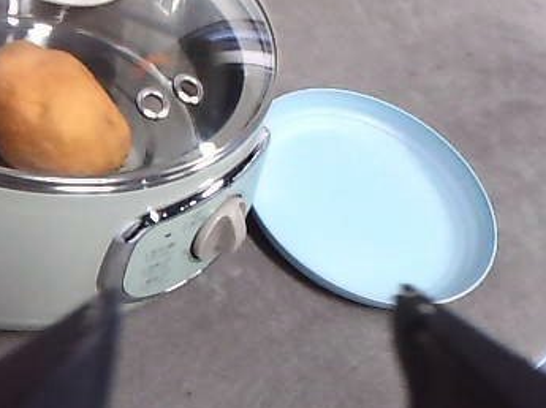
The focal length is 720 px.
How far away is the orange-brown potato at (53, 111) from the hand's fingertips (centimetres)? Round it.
about 26 centimetres
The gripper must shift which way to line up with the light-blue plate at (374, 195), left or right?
right
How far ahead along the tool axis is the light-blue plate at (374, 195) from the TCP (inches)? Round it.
about 15 inches
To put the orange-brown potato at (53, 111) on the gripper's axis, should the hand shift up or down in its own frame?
down
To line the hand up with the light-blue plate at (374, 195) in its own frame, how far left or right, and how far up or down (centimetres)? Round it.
right: 9 centimetres, down: 14 centimetres
